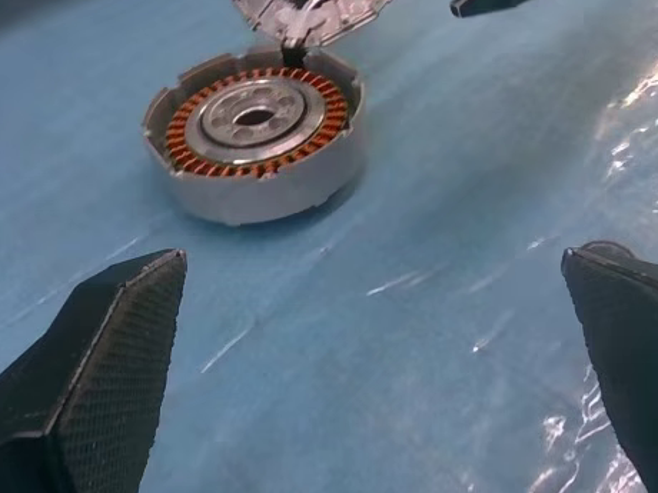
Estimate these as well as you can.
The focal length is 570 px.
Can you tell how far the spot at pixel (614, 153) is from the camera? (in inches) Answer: 9.5 in
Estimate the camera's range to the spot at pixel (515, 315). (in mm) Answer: 196 mm
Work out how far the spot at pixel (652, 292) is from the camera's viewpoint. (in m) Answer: 0.079 m
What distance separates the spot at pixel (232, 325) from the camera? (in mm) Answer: 207 mm
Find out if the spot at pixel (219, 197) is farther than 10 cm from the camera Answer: Yes
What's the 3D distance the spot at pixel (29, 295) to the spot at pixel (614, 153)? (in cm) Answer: 25.2 cm
